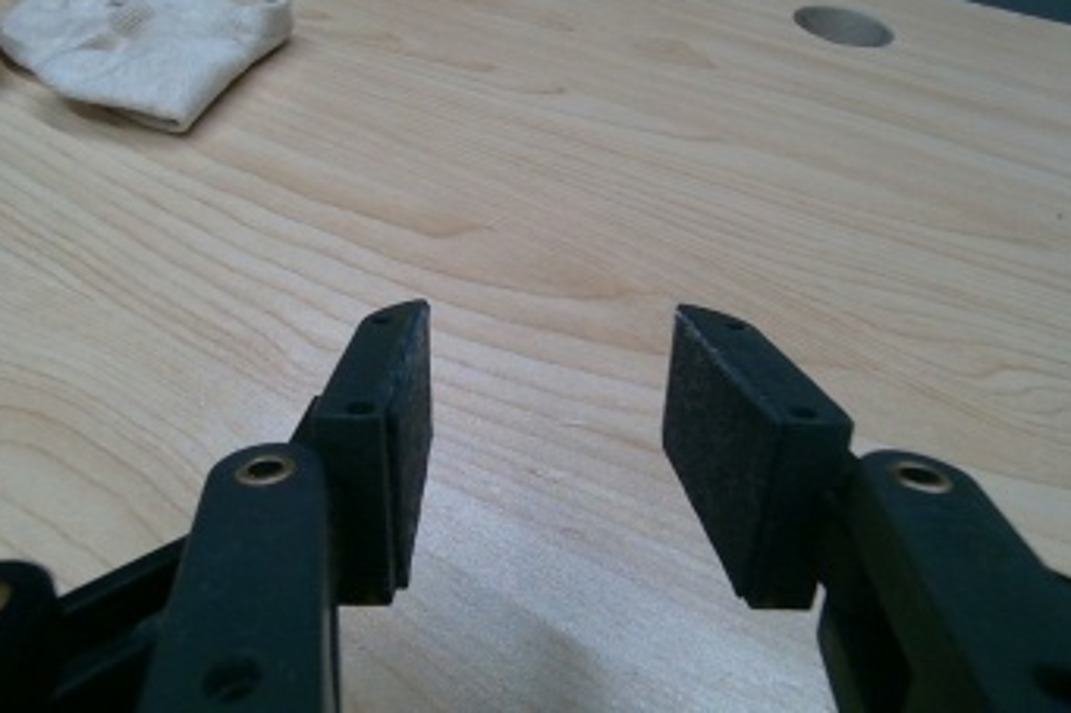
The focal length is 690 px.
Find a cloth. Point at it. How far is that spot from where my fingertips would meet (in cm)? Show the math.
Where the fingertips would meet: at (549, 375), depth ~ 11.2 cm
Cloth: at (136, 48), depth ~ 24.1 cm
Forward = object depth - fingertip depth = 24.1 - 11.2 = 12.9 cm
Right of the fingertips ~ -13.6 cm
Down from the fingertips ~ -10.9 cm
Straight-line distance = sqrt(forward**2 + right**2 + down**2) = sqrt(12.9**2 + (-13.6)**2 + (-10.9)**2) = 21.7 cm
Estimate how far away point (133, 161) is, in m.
0.222
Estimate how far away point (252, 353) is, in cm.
17.0
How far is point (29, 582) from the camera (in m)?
0.058
